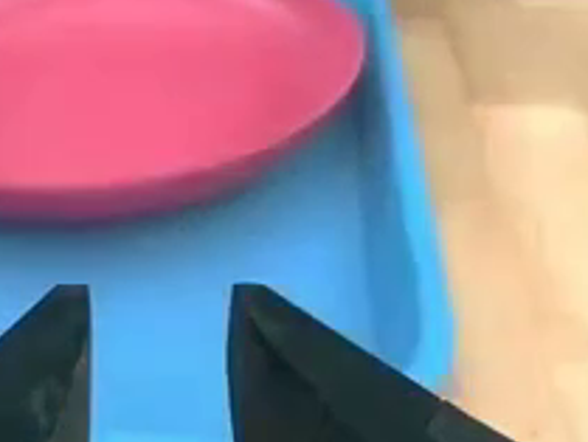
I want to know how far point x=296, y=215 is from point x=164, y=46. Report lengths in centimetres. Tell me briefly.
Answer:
Just about 16.2 cm.
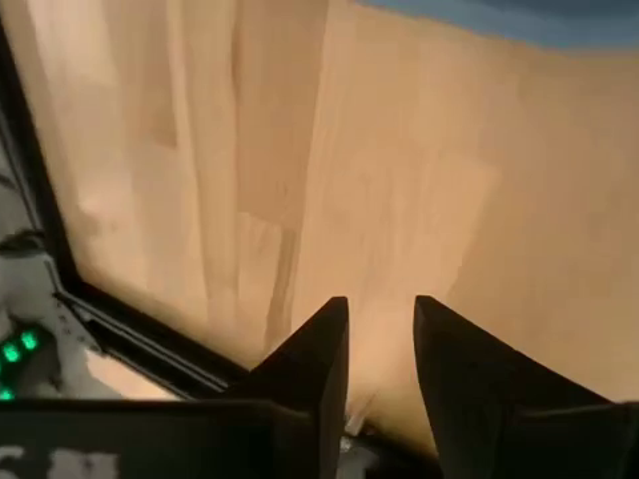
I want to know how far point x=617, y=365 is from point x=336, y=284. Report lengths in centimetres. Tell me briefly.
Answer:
Just about 15.7 cm.
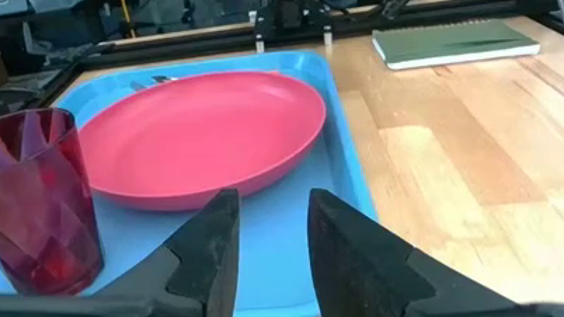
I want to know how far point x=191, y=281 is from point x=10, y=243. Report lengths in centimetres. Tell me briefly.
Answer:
Just about 27.2 cm.
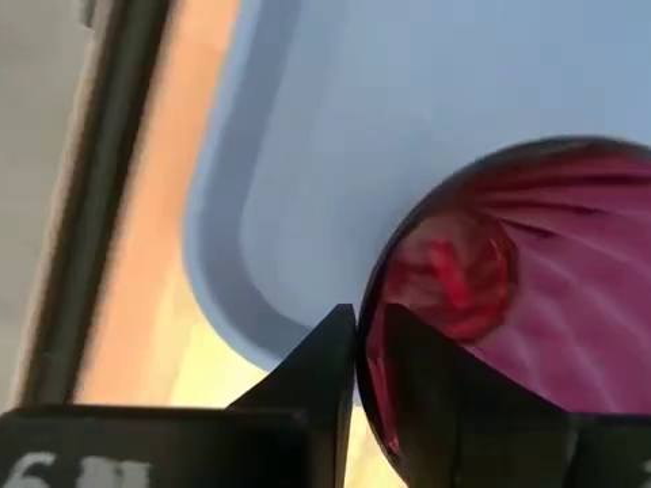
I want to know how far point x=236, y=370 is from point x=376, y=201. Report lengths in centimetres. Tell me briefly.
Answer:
Just about 11.1 cm.
